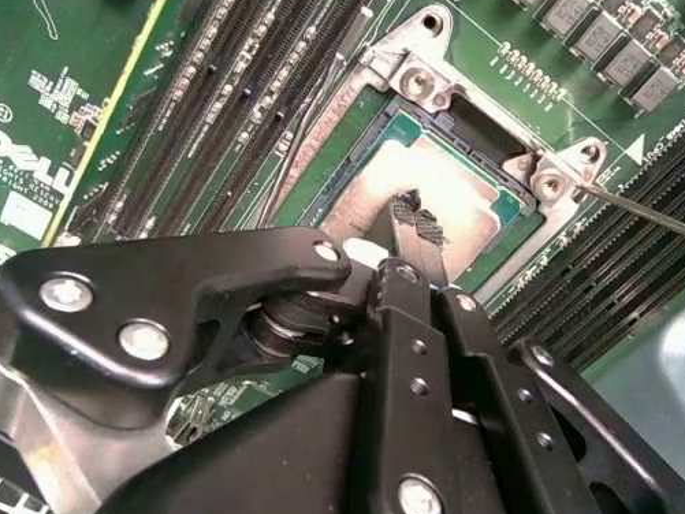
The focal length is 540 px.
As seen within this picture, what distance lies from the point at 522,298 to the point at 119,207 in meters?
0.13

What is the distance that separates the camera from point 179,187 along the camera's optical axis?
0.520ft

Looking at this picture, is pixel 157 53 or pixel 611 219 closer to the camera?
pixel 157 53

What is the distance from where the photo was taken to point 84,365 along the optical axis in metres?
0.06

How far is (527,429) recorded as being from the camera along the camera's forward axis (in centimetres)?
8.4

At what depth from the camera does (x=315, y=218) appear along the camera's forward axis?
160 millimetres

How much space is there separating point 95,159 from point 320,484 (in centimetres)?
9.7

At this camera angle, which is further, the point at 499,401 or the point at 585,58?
the point at 585,58

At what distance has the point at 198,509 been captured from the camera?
57 millimetres

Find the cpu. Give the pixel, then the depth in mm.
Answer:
(367,203), 152 mm

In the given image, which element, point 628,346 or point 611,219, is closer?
point 611,219

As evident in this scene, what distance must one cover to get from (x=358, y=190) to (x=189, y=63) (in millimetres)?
55

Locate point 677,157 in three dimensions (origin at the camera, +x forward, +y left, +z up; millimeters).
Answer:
(142, -91, 27)

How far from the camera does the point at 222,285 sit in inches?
3.51

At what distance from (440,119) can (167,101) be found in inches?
2.87

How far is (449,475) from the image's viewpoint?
0.07 metres

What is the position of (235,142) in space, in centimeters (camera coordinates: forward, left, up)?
(15.1, 2.9, 3.2)

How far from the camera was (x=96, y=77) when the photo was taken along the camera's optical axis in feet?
0.48
